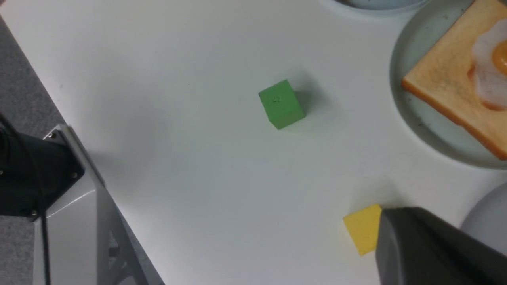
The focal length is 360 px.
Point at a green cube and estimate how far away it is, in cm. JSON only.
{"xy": [284, 111], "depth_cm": 37.0}
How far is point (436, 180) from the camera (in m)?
0.34
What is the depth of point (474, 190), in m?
0.33
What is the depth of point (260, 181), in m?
0.40
